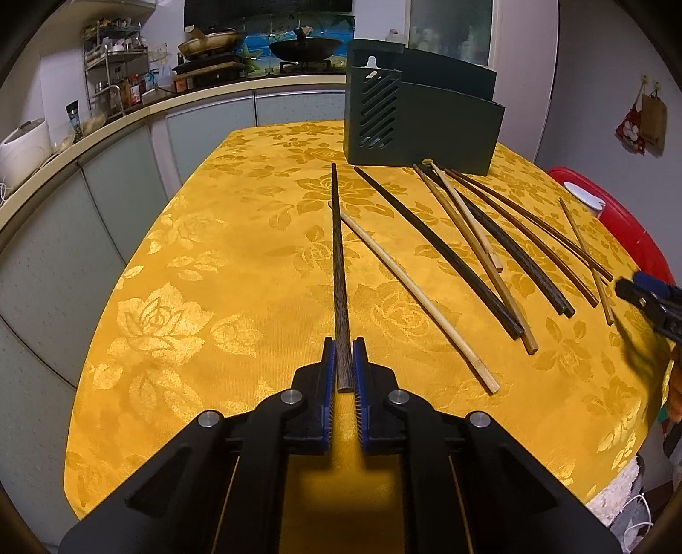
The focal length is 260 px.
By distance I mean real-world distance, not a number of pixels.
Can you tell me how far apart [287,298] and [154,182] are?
105.1cm

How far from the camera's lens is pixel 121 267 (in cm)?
60.3

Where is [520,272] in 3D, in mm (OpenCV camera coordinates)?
(145, -8, 176)

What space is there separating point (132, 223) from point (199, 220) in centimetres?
74.5

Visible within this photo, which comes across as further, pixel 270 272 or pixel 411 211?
pixel 411 211

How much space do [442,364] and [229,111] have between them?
40.09 inches

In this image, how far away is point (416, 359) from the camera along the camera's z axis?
0.418 feet

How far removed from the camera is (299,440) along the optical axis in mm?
61

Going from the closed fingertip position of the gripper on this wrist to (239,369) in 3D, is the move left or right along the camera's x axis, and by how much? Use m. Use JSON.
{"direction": "left", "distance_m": 0.050}

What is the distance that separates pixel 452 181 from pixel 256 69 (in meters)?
1.385

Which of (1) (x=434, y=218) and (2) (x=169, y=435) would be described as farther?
(1) (x=434, y=218)

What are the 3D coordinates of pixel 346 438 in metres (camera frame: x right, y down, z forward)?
(0.003, 0.067, 0.099)

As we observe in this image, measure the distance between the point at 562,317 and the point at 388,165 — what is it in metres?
0.263

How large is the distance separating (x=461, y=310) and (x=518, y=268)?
0.267ft

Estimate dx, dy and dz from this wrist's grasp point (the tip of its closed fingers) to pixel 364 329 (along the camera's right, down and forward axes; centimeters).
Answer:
(1.3, -1.0, 1.0)

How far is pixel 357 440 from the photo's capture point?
0.324ft

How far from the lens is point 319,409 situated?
0.071 metres

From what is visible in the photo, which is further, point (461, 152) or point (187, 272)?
point (461, 152)

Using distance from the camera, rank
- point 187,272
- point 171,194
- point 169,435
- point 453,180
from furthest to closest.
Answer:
point 171,194 > point 453,180 > point 187,272 > point 169,435

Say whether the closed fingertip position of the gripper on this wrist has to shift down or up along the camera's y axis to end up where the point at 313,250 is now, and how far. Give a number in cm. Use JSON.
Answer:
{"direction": "up", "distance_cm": 5.8}

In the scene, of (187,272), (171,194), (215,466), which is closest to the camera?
(215,466)

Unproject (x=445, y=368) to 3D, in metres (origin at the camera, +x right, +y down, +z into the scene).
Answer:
(0.054, 0.044, 0.124)

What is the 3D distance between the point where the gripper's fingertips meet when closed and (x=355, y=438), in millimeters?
45

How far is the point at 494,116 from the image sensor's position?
24.8 cm

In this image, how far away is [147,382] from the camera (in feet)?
0.353

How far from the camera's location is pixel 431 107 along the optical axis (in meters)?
0.246

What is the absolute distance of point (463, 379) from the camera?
11.8 cm
